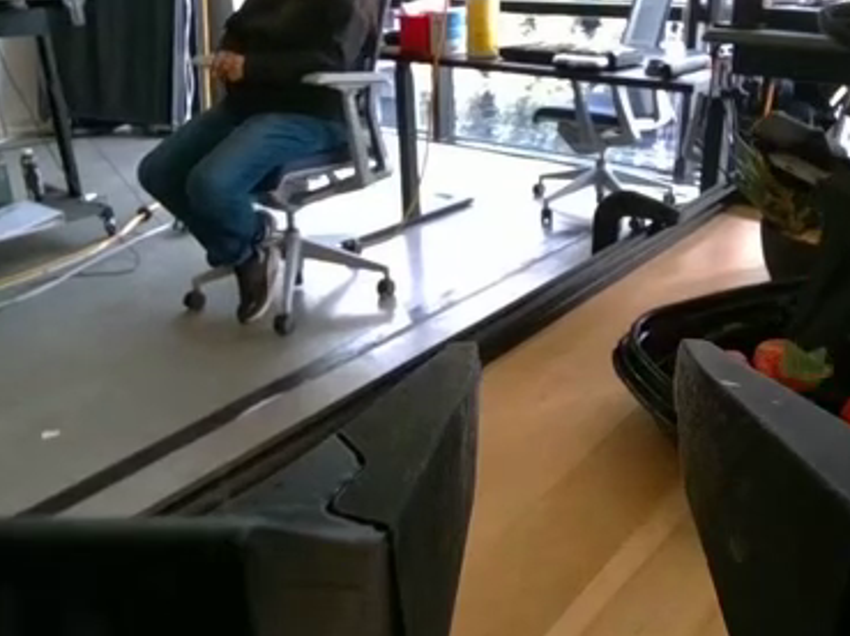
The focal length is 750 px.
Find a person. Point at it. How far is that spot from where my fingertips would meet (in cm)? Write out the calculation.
Where the fingertips would meet: pixel (578, 377), depth: about 11.0 cm
Person: pixel (277, 65), depth: about 212.4 cm
Ahead = object depth - fingertip depth = 212.4 - 11.0 = 201.4 cm
Right of the fingertips: about -67.2 cm
Down from the fingertips: about -53.8 cm
Distance = sqrt(ahead^2 + right^2 + down^2) = sqrt(201.4^2 + (-67.2)^2 + (-53.8)^2) = 219.0 cm
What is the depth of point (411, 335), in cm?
232.1
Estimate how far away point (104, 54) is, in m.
3.721
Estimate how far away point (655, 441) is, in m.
0.406
